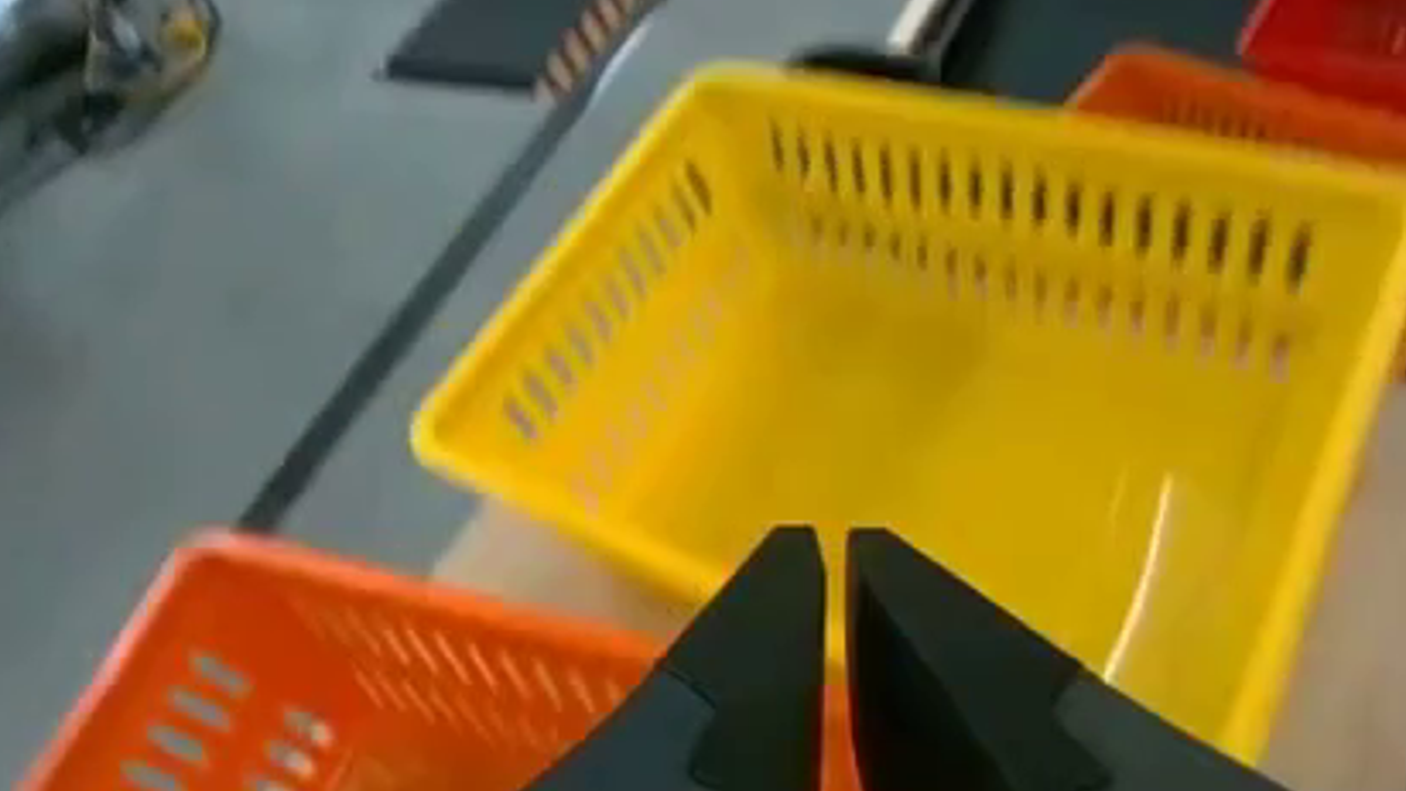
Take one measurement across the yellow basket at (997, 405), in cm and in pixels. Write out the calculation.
True size ~ 15.3 cm
Opposite edges: (533, 269), (1354, 470)
Size in pixels = sqrt((1354 - 533)**2 + (470 - 269)**2) = 845 px
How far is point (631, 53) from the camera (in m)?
2.13
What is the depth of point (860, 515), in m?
0.24
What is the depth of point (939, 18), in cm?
55.6
